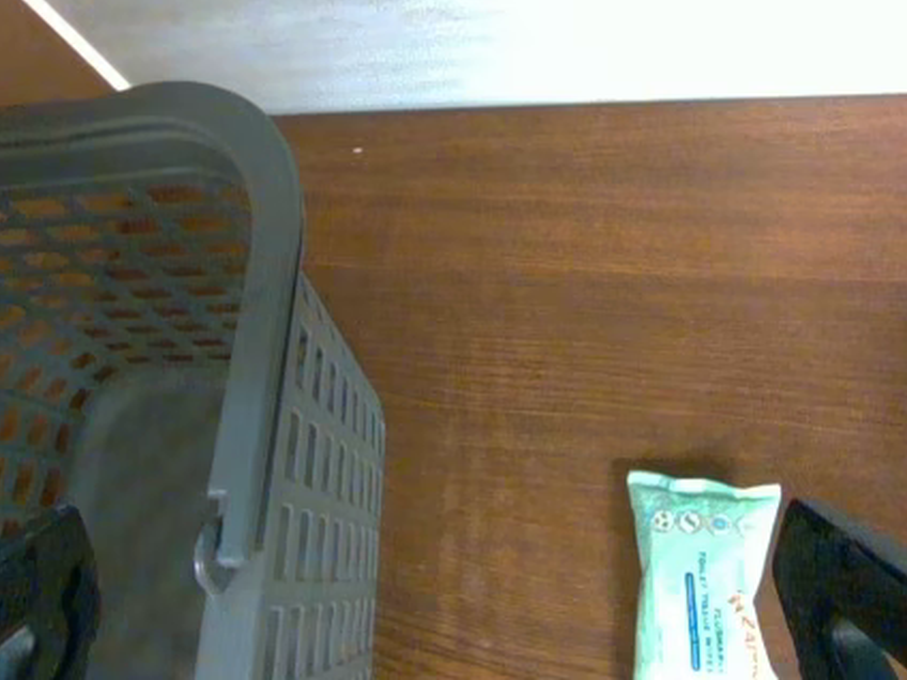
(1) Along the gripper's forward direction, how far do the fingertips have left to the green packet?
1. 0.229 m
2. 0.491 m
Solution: 1
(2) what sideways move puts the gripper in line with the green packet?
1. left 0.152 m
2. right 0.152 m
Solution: 2
